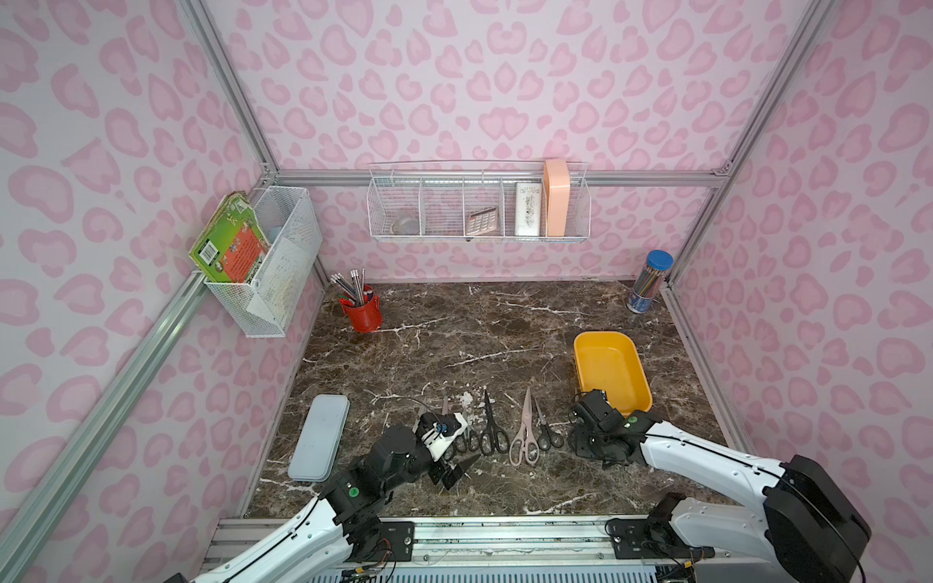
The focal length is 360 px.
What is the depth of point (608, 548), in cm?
74.5
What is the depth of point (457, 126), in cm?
89.4
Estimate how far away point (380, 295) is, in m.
1.209
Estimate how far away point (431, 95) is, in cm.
84.6
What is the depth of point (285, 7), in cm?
71.8
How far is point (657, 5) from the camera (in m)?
0.726
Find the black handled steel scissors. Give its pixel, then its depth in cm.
(446, 416), 77.5 cm
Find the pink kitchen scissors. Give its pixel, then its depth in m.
(525, 443), 0.874 m
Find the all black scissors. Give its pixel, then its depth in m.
(494, 437), 0.892 m
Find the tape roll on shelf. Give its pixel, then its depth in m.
(409, 225), 0.975 m
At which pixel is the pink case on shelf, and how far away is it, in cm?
(557, 172), 83.5 cm
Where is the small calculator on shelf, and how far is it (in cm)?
(478, 221), 97.1 cm
